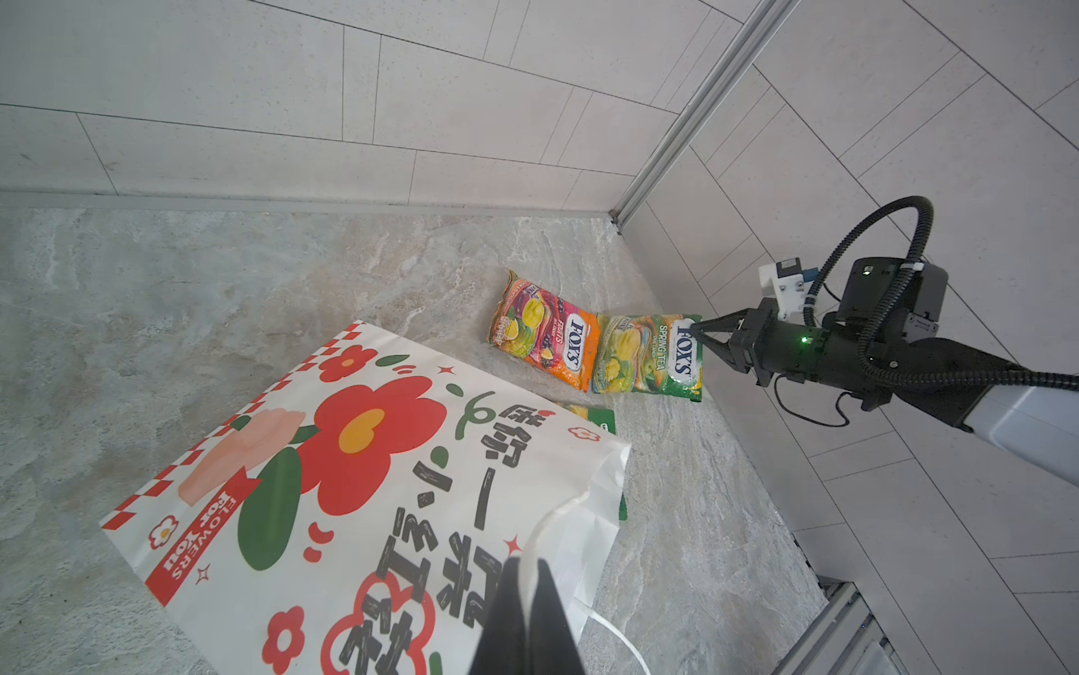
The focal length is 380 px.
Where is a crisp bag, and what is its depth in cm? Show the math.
Position in the image: (541, 329)
Opposite edges: (498, 306), (595, 355)
Size in pixels = sqrt((595 - 498)**2 + (355 - 306)**2) = 109 px
Physical size ~ 16.7 cm
Distance from the camera = focal length * physical size / size in pixels = 380 * 16.7 / 109 = 58.2 cm
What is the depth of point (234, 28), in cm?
36.5
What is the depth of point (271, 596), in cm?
18.4
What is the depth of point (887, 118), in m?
0.485
